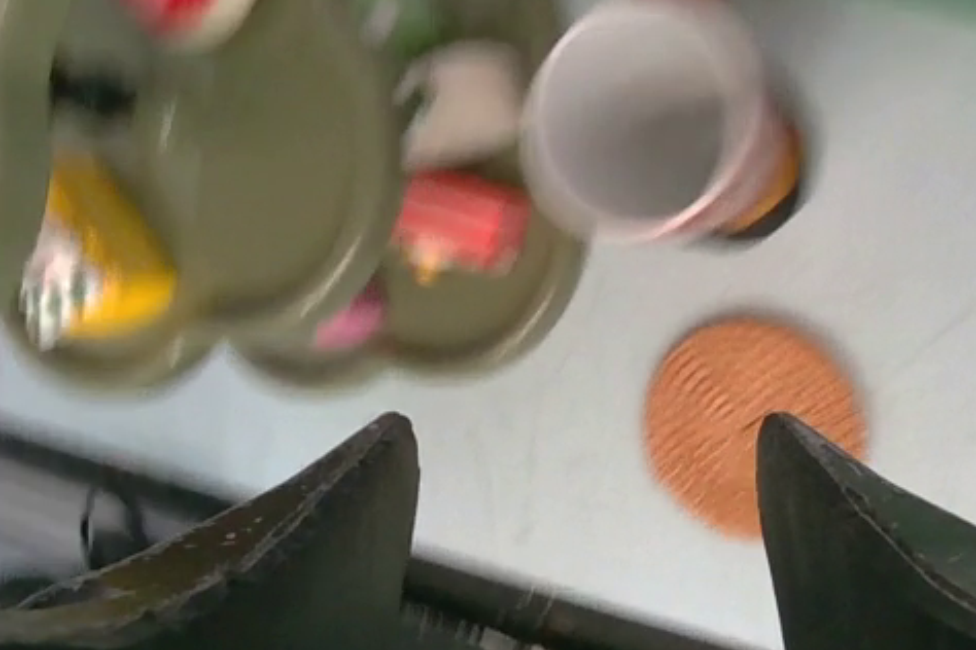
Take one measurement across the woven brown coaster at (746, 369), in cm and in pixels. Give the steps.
Physical span ≈ 9.7 cm
Opposite edges: (663, 483), (829, 354)
Span in pixels = √((829 - 663)² + (483 - 354)²) = 210 px
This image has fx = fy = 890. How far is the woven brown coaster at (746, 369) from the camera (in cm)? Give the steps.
Distance = focal length × physical span / span in pixels = 890 × 9.7 / 210 = 41.1 cm
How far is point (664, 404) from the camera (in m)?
0.41
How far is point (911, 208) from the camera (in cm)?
36.4
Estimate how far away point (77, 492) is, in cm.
60.0
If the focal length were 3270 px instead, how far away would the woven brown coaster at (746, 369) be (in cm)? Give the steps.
Distance = focal length × physical span / span in pixels = 3270 × 9.7 / 210 = 151.0 cm
